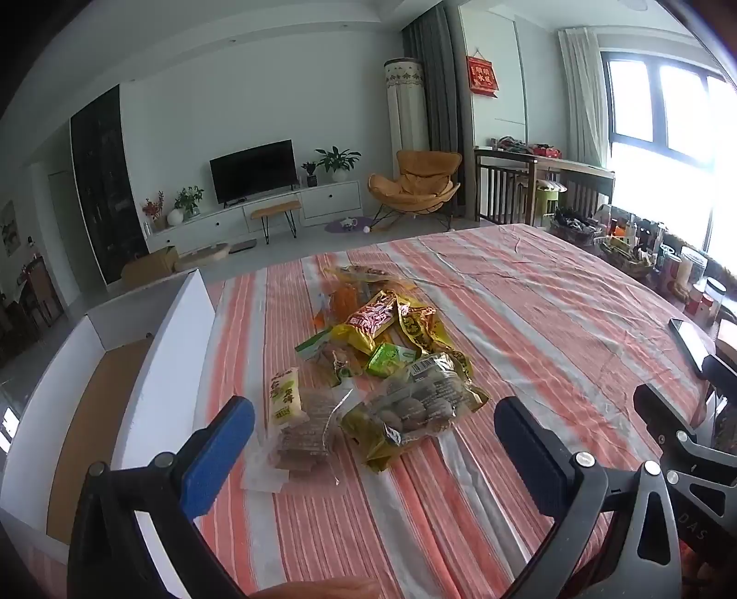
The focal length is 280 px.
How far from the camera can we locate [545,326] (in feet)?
1.22

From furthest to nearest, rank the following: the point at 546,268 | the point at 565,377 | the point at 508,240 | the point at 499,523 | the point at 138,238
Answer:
the point at 138,238, the point at 508,240, the point at 546,268, the point at 565,377, the point at 499,523

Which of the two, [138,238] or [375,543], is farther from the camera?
[138,238]

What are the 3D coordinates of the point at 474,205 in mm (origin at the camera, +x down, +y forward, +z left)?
(-1057, 2412, -966)

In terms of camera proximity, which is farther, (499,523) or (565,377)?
(565,377)

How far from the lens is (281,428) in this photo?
25.0 centimetres

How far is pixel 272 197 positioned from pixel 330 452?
2.78 m

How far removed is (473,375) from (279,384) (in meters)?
0.22

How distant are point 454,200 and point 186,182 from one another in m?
2.75

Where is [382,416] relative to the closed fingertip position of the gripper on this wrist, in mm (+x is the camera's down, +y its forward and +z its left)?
(48, 98, -9)

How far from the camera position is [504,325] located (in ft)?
1.27

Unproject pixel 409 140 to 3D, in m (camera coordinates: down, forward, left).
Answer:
(-1.761, 2.426, -0.369)

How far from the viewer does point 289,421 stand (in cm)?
25.2

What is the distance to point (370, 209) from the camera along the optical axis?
9.319 feet

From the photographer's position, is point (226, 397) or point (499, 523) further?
point (226, 397)

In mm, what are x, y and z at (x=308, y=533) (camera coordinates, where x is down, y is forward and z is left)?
(181, 182, 53)

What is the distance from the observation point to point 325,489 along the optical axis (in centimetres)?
22.0

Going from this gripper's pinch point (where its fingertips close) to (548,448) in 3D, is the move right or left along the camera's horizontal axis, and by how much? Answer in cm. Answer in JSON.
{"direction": "right", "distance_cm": 5.4}

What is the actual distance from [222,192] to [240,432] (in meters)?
3.06

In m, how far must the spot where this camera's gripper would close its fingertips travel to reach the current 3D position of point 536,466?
0.08

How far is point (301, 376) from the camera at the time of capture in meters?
0.34

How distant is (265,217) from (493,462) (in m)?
2.79

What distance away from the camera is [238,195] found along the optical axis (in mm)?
2497

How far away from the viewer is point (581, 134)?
2008 millimetres

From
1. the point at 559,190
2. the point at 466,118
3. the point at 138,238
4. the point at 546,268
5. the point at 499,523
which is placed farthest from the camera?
the point at 138,238

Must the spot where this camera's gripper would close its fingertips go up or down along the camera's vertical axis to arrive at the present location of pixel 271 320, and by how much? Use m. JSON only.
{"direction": "up", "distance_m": 0.030}

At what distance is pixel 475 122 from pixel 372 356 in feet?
8.54
